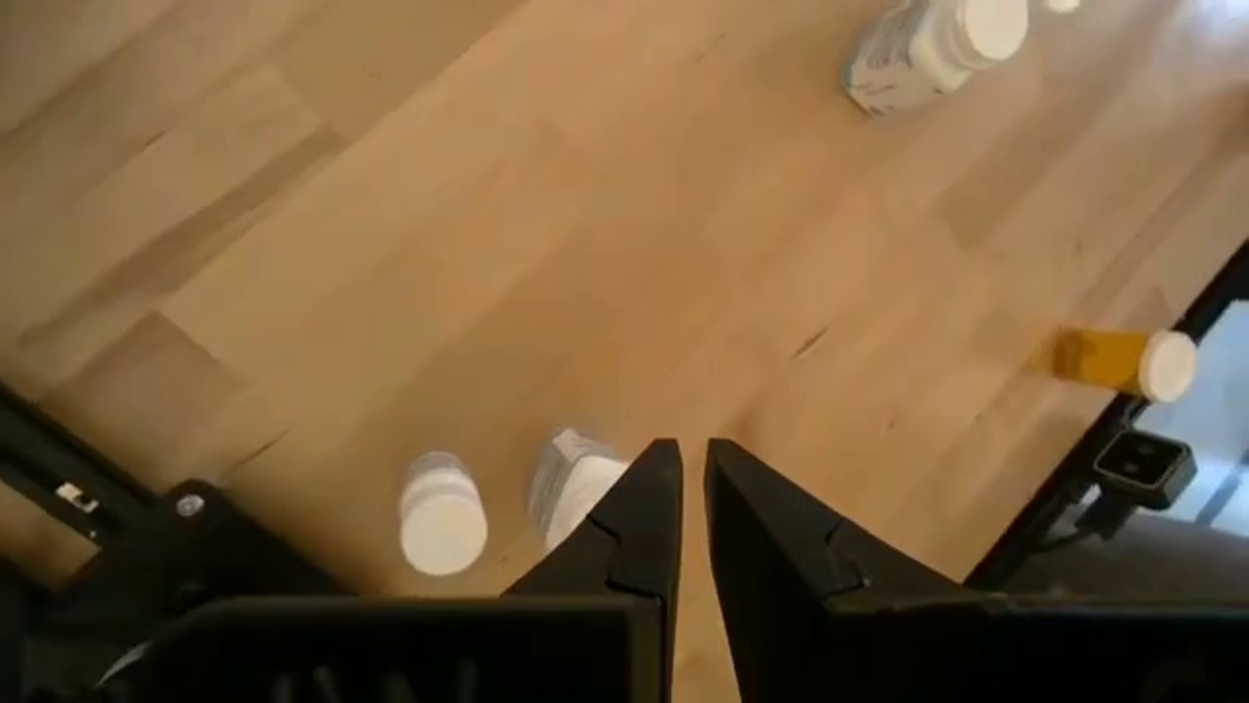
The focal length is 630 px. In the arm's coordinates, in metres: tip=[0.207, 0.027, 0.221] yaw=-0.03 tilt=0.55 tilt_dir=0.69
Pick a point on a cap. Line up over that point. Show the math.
Cap: at (1168, 360)
Where the gripper would land: (465, 398)
Gap right in the image: about 0.430 m
Gap up in the image: about 0.016 m
Image right, in the arm's axes = (cos(yaw), sin(yaw)) = (cos(-0.03), sin(-0.03)) = (1.000, -0.030)
Image up, in the arm's axes = (-sin(yaw), cos(yaw)) = (0.030, 1.000)
Move = gap right * image right + gap up * image up = 0.430 * (1.000, -0.030) + 0.016 * (0.030, 1.000) = (0.430, 0.003) m
Target = tip + move = (0.207, 0.027) + (0.430, 0.003) = (0.637, 0.030) m
Distance to move = sqrt(0.430^2 + 0.003^2) = 0.430 m
Lined up to begin with (within 0.02 m)? 0.430 >= 0.02, so no
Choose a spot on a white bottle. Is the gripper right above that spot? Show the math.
White bottle: at (939, 40)
Where the gripper would land: (465, 398)
Gap right in the image: about 0.212 m
Gap up in the image: about 0.175 m
Image right, in the arm's axes = (cos(yaw), sin(yaw)) = (cos(-0.03), sin(-0.03)) = (1.000, -0.030)
Image up, in the arm's axes = (-sin(yaw), cos(yaw)) = (0.030, 1.000)
Move = gap right * image right + gap up * image up = 0.212 * (1.000, -0.030) + 0.175 * (0.030, 1.000) = (0.217, 0.169) m
Target = tip + move = (0.207, 0.027) + (0.217, 0.169) = (0.424, 0.196) m
Distance to move = sqrt(0.217^2 + 0.169^2) = 0.275 m
Lined up (within 0.02 m)? 0.275 >= 0.02, so no
